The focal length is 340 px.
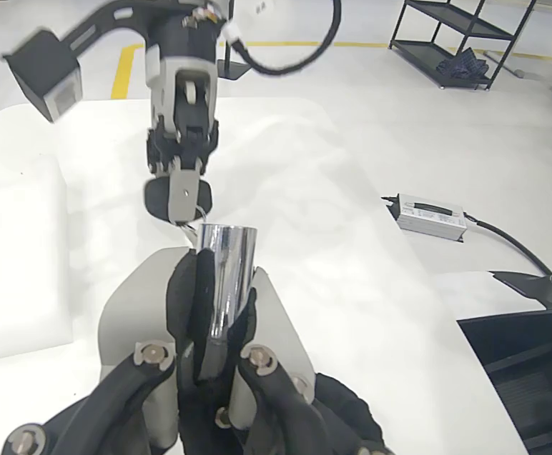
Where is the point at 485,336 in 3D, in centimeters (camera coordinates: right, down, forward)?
(42.1, 22.2, 76.6)

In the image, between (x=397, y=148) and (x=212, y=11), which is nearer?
(x=212, y=11)

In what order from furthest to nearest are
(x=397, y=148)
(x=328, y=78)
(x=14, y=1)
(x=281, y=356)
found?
(x=14, y=1) → (x=328, y=78) → (x=397, y=148) → (x=281, y=356)

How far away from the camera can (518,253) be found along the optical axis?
152.3cm

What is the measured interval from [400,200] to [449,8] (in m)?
2.21

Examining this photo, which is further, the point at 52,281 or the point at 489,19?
the point at 489,19

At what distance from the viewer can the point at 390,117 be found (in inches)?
89.94

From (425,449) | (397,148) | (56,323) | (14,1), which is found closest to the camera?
(56,323)

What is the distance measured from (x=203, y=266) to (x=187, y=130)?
16.9 centimetres

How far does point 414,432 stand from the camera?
28.6 cm

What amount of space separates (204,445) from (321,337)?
0.25 metres

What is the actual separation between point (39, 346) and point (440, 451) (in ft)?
1.14

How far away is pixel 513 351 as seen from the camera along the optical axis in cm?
79.2

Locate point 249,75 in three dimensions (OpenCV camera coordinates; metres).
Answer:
(-0.186, -1.043, 2.513)

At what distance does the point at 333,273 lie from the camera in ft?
1.31

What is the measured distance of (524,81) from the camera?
314.4 centimetres

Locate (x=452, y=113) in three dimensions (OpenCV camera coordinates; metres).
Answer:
(1.049, -0.679, 2.444)

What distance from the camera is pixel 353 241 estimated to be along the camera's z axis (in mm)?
444

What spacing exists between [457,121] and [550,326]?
1.84 m

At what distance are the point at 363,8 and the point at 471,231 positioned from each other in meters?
3.40

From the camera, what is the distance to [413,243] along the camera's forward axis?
1.45m

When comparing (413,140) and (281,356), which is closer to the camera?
(281,356)

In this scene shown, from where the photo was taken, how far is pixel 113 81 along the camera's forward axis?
7.262 ft
